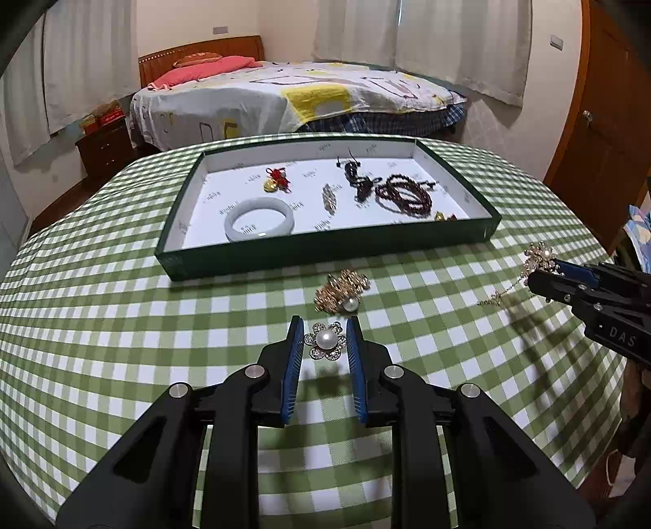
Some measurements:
For a two-finger grasp, how wide is the gold brooch at (x=342, y=291), in centimeters? Tell me briefly.
Around 3 centimeters across.

Please tell me the depth of the pink pillow at (x=231, y=63) as seen from the camera. [centimeters] Tell me briefly.
Maybe 147 centimeters.

Based on this photo, what's the distance between the tray at (x=193, y=248) and the gold brooch at (x=342, y=291), in centimeters? Tell me briefly.
They're about 11 centimeters apart.

